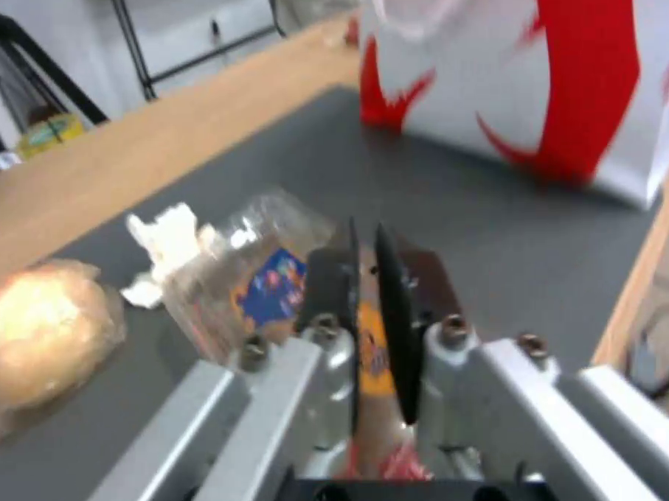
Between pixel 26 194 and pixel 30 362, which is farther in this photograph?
pixel 26 194

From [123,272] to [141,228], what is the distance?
57mm

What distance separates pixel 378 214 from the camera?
316mm

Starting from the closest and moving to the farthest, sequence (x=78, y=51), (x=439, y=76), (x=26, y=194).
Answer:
1. (x=439, y=76)
2. (x=26, y=194)
3. (x=78, y=51)

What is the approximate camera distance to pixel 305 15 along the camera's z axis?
6.894ft

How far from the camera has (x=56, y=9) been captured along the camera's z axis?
88.63 inches

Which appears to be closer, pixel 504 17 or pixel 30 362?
pixel 30 362

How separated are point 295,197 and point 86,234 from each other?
0.217 metres

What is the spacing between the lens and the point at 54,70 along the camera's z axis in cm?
179.1

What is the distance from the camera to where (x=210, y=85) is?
622mm

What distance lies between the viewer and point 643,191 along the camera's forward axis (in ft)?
0.891

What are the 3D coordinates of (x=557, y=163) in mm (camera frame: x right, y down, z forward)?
(184, -54, 292)

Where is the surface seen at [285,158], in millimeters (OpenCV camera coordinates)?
(-55, -78, 403)

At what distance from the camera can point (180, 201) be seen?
14.72 inches

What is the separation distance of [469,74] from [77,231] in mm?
400

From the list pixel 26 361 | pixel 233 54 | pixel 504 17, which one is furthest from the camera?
pixel 233 54

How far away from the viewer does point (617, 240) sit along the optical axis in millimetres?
261

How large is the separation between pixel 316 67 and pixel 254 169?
277mm

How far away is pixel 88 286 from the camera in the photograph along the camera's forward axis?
24.5 cm

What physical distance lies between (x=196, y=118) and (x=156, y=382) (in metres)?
0.377

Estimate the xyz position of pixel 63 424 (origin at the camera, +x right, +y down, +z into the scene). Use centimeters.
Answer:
(-17.0, 8.2, 22.2)

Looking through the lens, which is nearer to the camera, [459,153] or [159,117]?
[459,153]

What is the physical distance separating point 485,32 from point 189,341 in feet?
0.901
